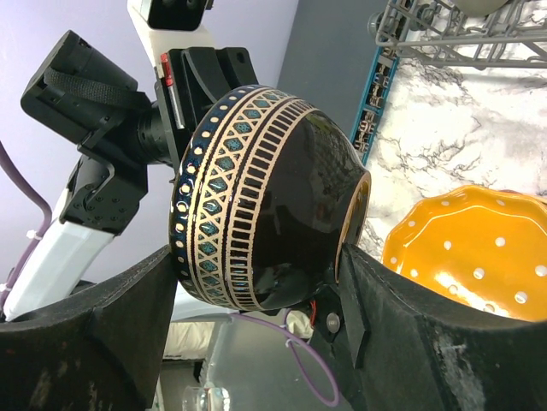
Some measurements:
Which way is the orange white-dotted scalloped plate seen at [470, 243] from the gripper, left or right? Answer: right
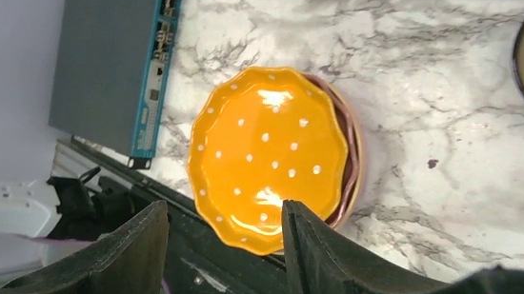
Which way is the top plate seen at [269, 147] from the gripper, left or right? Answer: right
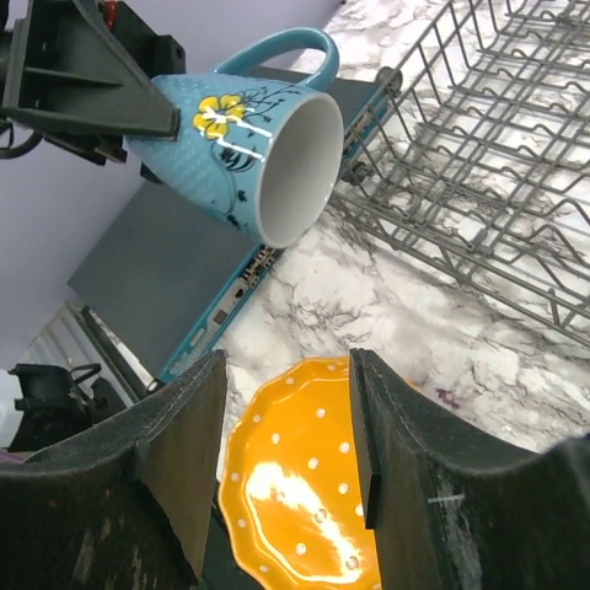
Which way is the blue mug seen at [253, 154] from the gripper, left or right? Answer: left
